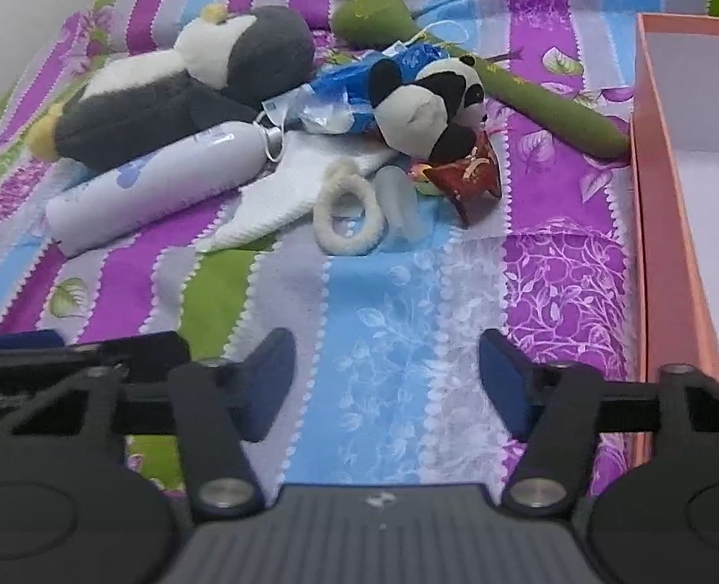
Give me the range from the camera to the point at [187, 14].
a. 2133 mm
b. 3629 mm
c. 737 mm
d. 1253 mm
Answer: c
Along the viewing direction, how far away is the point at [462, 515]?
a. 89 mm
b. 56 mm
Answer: b
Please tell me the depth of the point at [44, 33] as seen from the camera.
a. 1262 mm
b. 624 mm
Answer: a
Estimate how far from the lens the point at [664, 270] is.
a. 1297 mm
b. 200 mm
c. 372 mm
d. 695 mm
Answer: b
